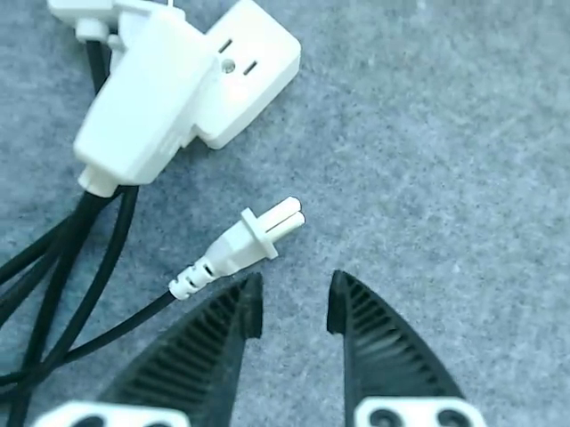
Question: Is the gap between the camera and the point at (278,87) smaller than 20 cm? Return a boolean.
Answer: true

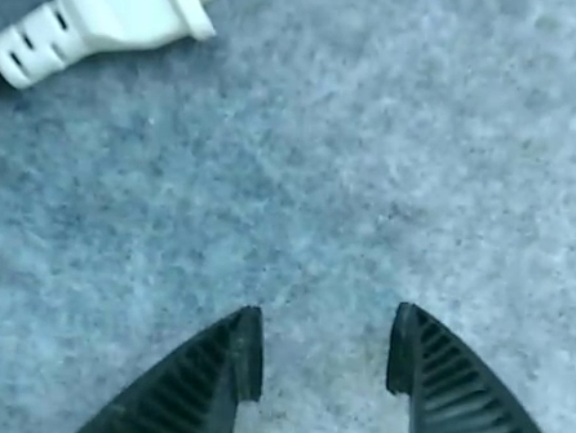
Question: Is the gap between the camera and the loose white plug near (110,0) smaller than 5 cm? Return a boolean.
Answer: false

